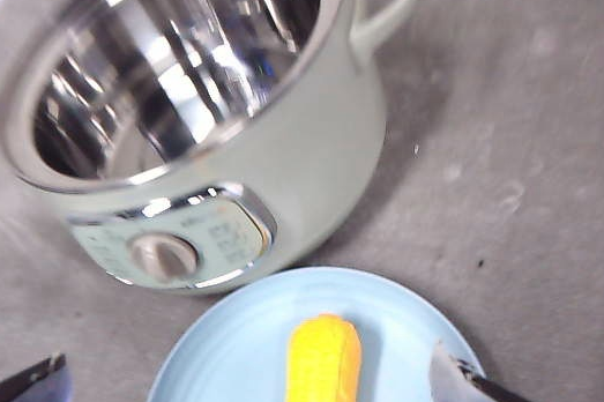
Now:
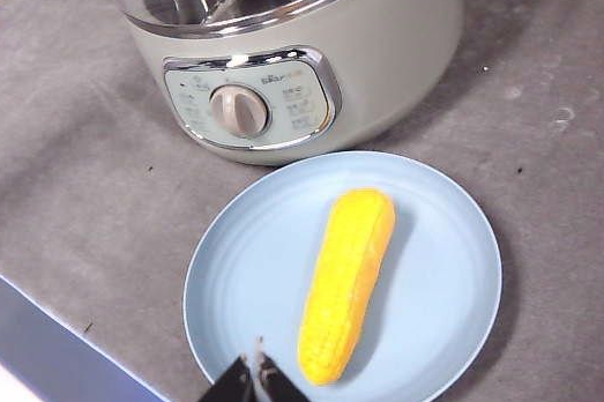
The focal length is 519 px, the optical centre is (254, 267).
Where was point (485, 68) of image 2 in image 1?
[416, 149]
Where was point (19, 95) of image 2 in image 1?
out of view
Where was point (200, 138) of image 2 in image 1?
[127, 282]
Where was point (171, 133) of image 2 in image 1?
[96, 271]
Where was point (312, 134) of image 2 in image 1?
[251, 264]
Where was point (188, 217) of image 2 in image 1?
[130, 369]
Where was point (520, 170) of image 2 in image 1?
[481, 263]
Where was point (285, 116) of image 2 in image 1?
[217, 252]
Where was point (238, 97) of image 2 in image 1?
[159, 245]
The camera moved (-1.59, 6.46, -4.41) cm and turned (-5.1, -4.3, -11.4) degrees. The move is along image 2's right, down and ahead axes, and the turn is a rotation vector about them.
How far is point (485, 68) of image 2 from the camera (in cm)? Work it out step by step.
In image 1: (416, 149)
Lens distortion: small
Without the rotation = (416, 149) rotated by (5.1, 4.3, 11.4) degrees = (490, 136)
Parallax in y = 136 − 68 = 68 px
Pixels from centre = 136 − 267 = -131 px
Depth = (focal length × move down − pixels from centre × move ahead) / parallax = (519 × 6.46 − (-131) × (-4.41)) / 68 = (3352.74 − 577.71) / 68 = 2775.03 / 68 = 40.8 cm
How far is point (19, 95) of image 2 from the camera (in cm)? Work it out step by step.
In image 1: out of view, so can't triangulate
Depth ≈ 61.0 cm
